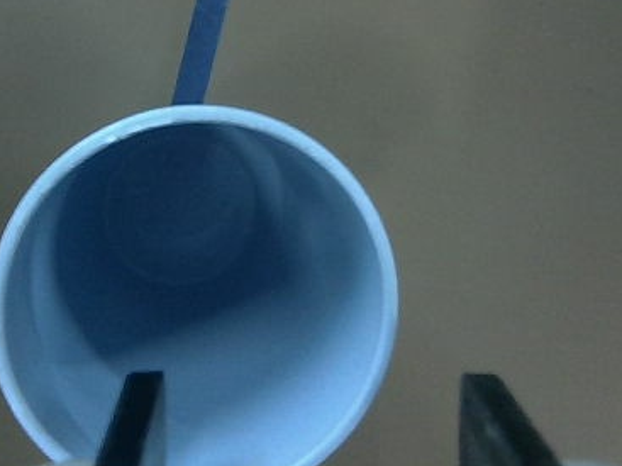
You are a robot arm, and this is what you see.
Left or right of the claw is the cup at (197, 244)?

left

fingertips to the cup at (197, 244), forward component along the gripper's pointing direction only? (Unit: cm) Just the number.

9.9

